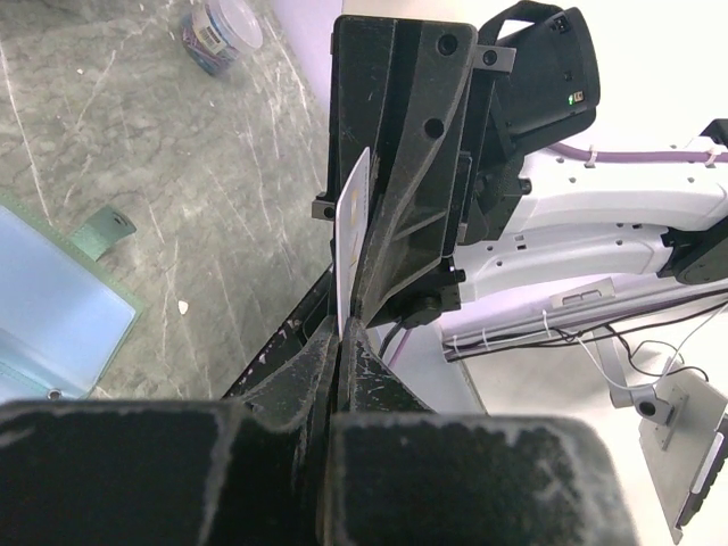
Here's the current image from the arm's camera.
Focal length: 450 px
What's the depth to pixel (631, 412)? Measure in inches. 37.9 in
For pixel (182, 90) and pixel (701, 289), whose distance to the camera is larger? pixel (701, 289)
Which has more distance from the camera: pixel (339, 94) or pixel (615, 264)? pixel (615, 264)
